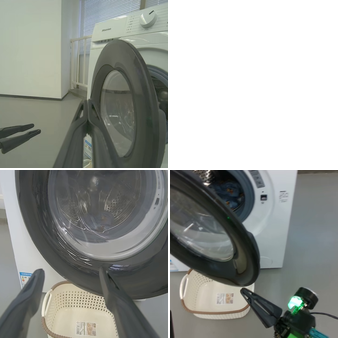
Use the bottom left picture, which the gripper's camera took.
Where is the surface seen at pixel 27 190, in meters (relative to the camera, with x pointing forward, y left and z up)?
(0.358, 0.154, 0.174)

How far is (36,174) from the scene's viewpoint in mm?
345

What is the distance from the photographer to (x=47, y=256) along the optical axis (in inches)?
17.56

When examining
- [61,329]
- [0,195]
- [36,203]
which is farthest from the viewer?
[0,195]

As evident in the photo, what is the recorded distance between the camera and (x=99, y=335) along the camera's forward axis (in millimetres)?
516

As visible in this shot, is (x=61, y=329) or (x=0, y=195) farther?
(x=0, y=195)

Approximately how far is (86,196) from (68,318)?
46.6cm

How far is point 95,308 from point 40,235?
38.7 centimetres

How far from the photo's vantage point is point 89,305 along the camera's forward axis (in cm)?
59.7

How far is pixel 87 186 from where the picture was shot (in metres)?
0.412

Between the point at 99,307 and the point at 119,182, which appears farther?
the point at 99,307

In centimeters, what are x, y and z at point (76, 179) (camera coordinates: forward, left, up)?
(39.6, 2.3, 22.2)

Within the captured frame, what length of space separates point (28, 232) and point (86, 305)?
38.2 centimetres

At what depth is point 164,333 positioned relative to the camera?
0.550 metres

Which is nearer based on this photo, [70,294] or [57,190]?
[57,190]

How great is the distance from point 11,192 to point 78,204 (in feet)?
0.676

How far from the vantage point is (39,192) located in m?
0.375

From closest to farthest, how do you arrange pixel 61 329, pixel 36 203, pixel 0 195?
1. pixel 36 203
2. pixel 61 329
3. pixel 0 195

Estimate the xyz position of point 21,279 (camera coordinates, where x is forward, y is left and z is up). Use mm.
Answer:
(581, 269, -109)

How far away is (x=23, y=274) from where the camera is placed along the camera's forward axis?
1.859 ft

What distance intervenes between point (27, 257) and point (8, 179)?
27.1 cm

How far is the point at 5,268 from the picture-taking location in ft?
2.439

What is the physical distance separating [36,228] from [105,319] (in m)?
0.446
